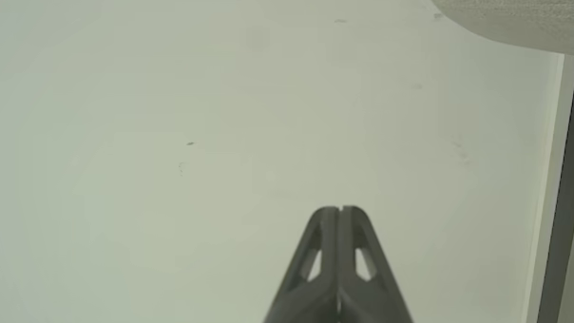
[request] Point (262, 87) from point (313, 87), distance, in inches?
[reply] 2.7
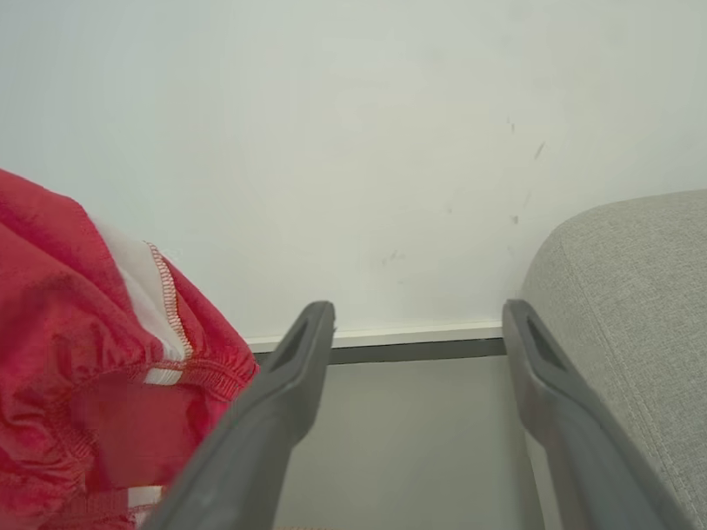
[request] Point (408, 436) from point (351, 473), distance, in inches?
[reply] 3.9
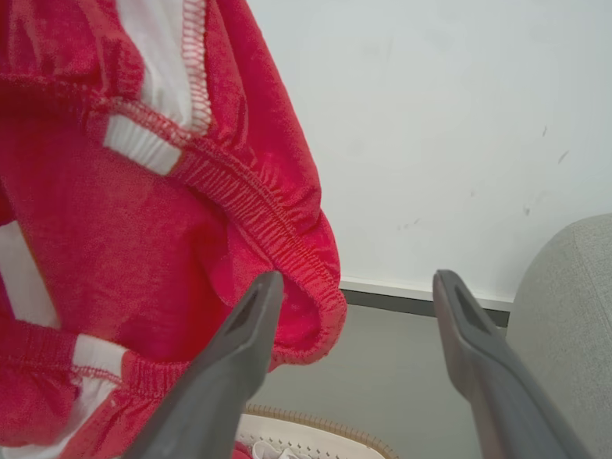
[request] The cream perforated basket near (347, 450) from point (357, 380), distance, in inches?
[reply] 10.6
